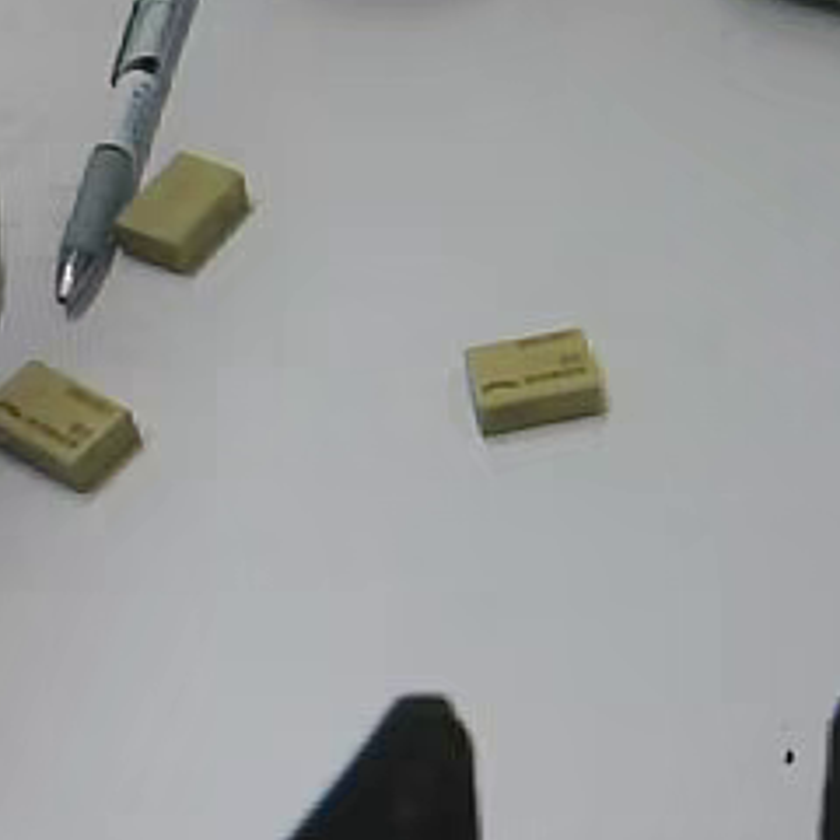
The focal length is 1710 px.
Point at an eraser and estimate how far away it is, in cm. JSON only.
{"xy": [47, 421], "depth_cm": 41.3}
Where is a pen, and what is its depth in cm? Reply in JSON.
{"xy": [162, 12], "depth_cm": 51.3}
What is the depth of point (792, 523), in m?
0.409
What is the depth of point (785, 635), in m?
0.390
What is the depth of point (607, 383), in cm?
43.6
